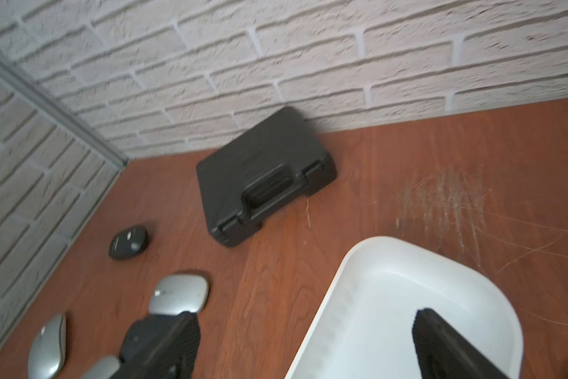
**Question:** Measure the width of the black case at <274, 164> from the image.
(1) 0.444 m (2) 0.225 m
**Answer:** 2

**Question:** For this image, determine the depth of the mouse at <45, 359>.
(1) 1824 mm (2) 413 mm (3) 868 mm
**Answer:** 2

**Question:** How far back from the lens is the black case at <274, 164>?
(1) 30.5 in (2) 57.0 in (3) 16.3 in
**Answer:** 3

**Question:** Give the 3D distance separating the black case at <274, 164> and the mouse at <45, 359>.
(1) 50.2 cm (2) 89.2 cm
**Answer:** 1

